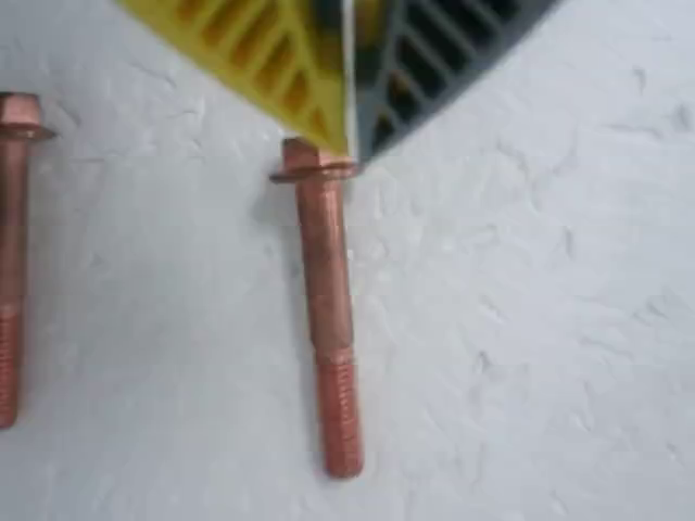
straight-line distance the surface at (x=609, y=465) to the surface at (x=514, y=240) (centimeters): 10
the surface at (x=609, y=465) depth value (centimeters): 21
the surface at (x=581, y=485) z-depth (centimeters): 21
camera depth of the surface at (x=514, y=240) (centimeters): 22
